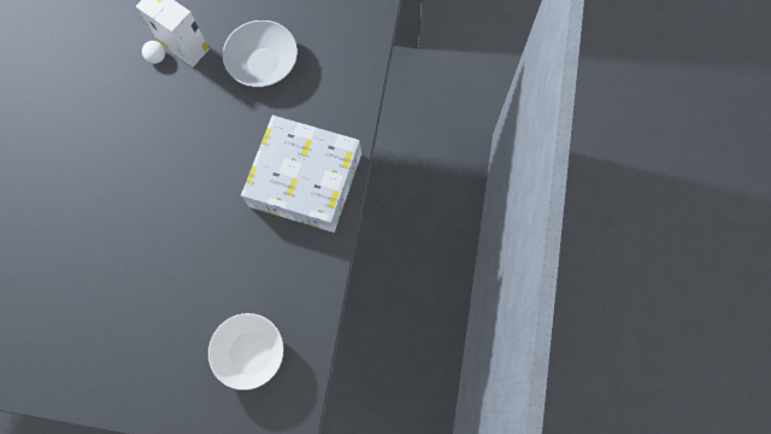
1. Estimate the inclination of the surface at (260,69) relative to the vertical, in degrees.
89
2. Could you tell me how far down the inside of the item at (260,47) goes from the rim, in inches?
1.3
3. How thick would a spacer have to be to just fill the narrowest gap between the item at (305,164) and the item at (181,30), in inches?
8.3
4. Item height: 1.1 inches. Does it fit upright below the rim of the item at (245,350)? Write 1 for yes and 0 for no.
1
